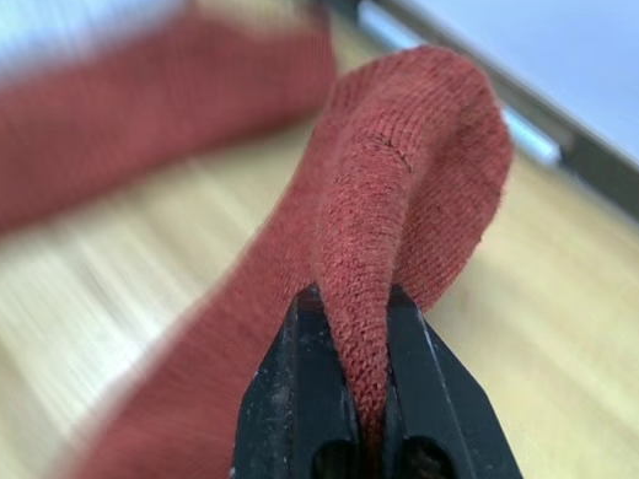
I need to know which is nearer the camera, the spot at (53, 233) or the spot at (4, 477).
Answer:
The spot at (4, 477)
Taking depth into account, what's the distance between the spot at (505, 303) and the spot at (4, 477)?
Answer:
0.224m
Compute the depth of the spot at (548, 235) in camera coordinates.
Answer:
0.248m
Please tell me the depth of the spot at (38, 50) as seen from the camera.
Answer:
0.242m
